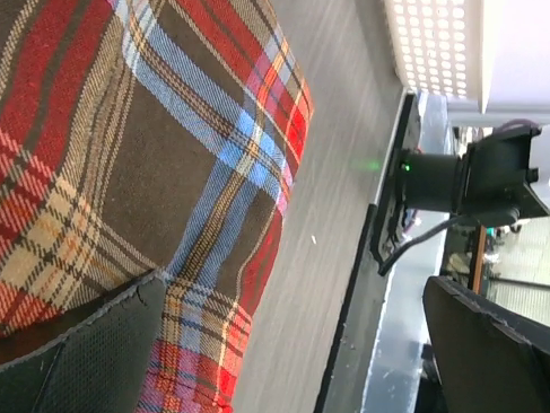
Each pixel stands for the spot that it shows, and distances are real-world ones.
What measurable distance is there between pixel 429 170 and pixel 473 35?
0.141 m

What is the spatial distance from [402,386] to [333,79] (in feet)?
1.790

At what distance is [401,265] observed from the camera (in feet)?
1.856

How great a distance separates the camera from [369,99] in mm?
382

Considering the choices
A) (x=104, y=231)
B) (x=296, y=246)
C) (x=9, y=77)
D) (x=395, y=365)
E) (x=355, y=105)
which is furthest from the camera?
(x=395, y=365)

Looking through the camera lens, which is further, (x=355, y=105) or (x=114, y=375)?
(x=355, y=105)

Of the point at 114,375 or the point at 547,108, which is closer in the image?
the point at 114,375

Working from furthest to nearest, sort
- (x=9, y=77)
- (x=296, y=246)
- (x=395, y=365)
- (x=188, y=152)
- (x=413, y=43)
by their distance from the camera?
(x=395, y=365), (x=413, y=43), (x=296, y=246), (x=188, y=152), (x=9, y=77)

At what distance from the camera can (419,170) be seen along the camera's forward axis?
456mm

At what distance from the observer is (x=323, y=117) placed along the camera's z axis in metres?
0.295

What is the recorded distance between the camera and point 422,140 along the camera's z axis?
580mm

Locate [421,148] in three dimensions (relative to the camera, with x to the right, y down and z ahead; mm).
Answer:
(193, -76, 574)

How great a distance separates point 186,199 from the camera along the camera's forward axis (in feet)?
0.499

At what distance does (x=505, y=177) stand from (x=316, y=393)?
0.256 meters

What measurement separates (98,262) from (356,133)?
27.1 centimetres

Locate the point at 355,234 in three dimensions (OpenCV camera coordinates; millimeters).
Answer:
(70, 24, 383)

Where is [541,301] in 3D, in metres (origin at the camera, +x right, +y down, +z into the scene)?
(2.331, 0.833, 3.678)

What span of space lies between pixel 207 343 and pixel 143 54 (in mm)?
98

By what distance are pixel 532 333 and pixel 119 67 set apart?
122 millimetres

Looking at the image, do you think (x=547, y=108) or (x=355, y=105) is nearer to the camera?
(x=355, y=105)

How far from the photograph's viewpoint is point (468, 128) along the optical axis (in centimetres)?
77.3

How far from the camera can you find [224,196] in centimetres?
16.5

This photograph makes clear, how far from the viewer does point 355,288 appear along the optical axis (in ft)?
1.302
